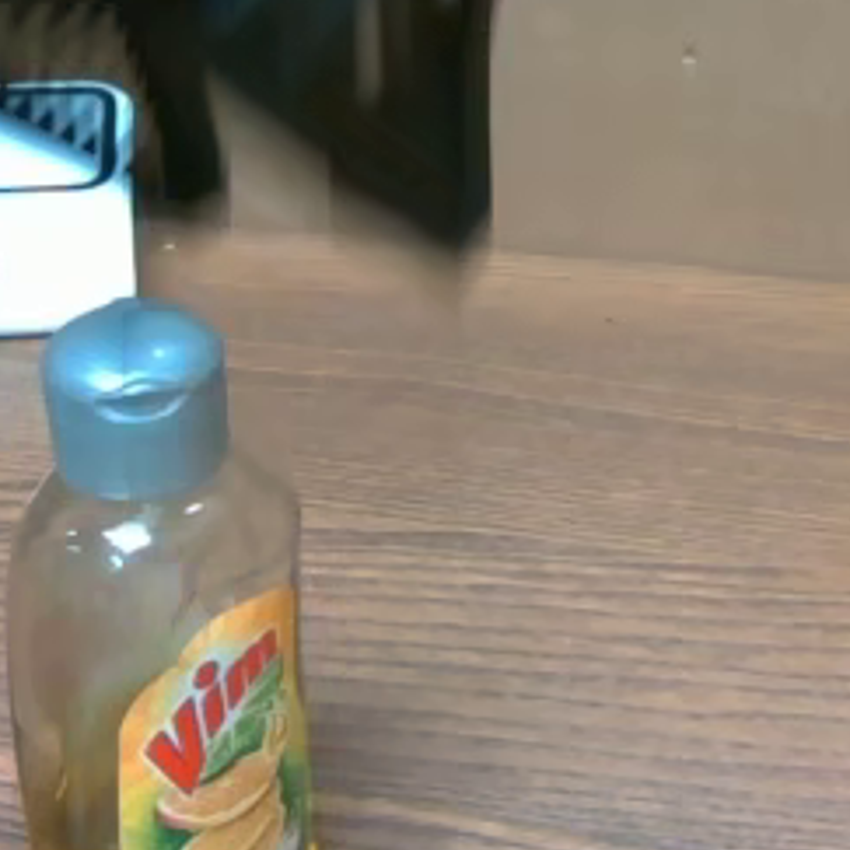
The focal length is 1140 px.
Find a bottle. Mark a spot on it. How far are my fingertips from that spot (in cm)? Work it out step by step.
Where the fingertips would meet: pixel (446, 709), depth ≈ 9.5 cm
Bottle: pixel (152, 571), depth ≈ 19.7 cm
Forward = object depth - fingertip depth = 19.7 - 9.5 = 10.2 cm
Right of the fingertips ≈ -5.1 cm
Down from the fingertips ≈ 1.4 cm
Total distance = √(forward² + right² + down²) = √(10.2² + (-5.1)² + 1.4²) = 11.5 cm
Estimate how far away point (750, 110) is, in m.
0.586
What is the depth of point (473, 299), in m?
0.582
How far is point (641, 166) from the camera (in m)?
0.607
